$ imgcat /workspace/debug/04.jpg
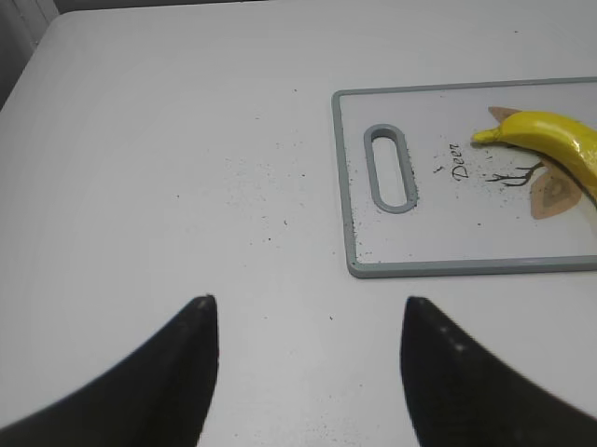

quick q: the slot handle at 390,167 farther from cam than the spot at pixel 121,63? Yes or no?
no
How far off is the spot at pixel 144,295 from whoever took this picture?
36.3 cm
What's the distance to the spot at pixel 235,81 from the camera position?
51.7 cm
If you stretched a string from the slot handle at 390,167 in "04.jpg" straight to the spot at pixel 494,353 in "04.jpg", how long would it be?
34.9 cm
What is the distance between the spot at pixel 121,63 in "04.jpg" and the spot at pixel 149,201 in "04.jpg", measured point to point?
22.1 cm
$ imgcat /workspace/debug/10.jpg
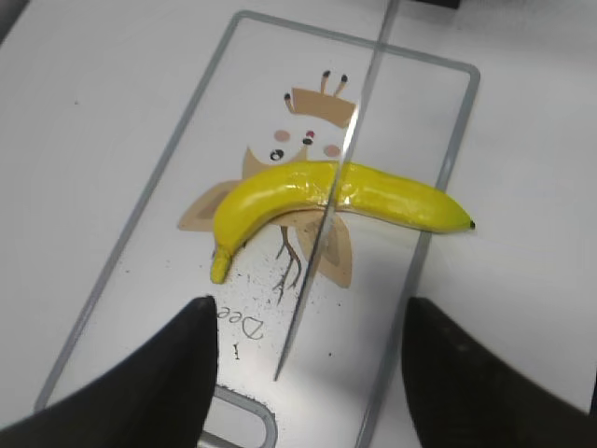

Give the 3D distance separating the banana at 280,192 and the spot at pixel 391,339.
12.7 cm
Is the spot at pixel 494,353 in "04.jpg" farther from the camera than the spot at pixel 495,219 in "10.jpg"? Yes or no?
no
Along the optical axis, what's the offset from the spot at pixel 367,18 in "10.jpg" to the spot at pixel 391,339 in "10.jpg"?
-8.2 cm
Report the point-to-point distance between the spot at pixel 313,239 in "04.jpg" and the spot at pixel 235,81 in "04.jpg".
22.9 cm
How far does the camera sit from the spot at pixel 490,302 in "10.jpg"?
32.1 cm
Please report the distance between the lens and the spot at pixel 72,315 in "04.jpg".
35.7 cm
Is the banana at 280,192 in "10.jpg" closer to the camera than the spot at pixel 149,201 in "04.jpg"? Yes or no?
yes
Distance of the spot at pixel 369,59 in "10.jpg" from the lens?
38.1 cm
